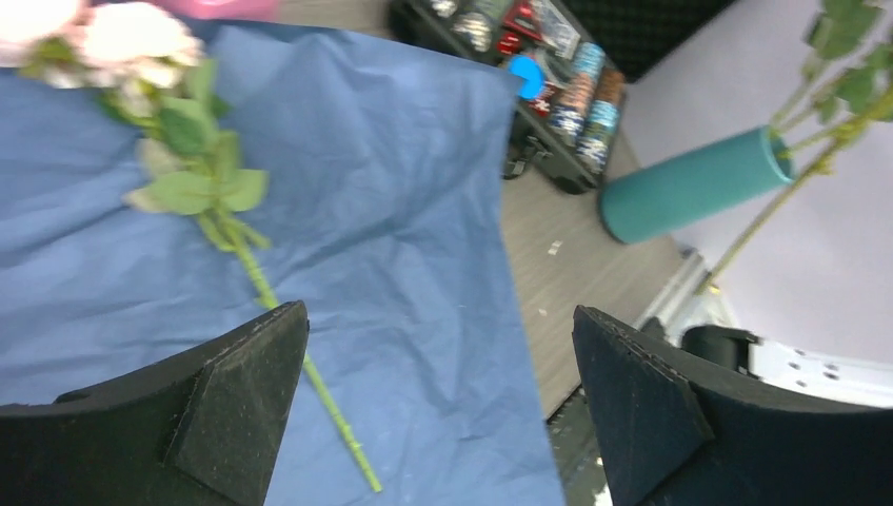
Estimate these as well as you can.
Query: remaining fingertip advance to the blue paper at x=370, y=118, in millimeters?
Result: roughly 270 mm
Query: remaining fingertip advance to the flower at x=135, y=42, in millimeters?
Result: roughly 222 mm
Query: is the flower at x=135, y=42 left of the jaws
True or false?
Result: true
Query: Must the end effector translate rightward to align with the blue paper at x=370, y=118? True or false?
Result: false
